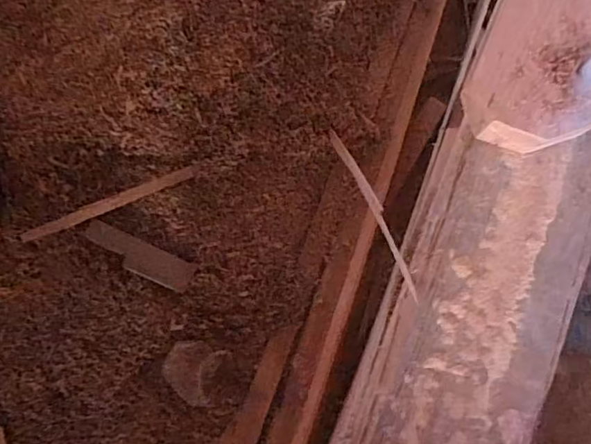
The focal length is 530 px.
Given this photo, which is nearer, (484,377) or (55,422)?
(484,377)

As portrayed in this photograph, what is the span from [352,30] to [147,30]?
0.318m

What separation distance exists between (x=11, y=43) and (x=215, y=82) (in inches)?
11.09

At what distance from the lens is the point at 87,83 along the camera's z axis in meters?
0.729

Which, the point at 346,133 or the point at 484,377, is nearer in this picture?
the point at 484,377

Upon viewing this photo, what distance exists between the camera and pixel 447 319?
44.1 cm

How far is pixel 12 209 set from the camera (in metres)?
0.705

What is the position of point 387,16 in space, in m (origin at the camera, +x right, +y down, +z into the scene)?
(0.151, -0.337, 0.869)

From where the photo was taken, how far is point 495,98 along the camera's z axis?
1.369 feet

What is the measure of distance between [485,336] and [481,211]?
0.343 feet

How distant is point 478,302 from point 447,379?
2.70 inches

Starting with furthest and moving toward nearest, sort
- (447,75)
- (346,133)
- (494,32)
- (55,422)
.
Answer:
(447,75) → (346,133) → (55,422) → (494,32)

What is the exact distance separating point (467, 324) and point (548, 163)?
0.155m

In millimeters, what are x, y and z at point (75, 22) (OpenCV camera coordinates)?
(-307, -278, 737)

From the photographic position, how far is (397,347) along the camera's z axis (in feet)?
1.449

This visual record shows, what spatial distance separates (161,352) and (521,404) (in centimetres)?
47.9

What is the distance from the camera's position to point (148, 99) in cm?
71.9

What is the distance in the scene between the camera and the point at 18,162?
700 millimetres

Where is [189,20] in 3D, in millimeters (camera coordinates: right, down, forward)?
(-149, -282, 739)

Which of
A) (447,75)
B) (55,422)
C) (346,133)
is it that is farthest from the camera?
(447,75)

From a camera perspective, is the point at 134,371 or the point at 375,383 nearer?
the point at 375,383

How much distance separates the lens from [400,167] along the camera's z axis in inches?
34.13

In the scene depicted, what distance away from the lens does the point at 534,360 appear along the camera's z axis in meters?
0.432
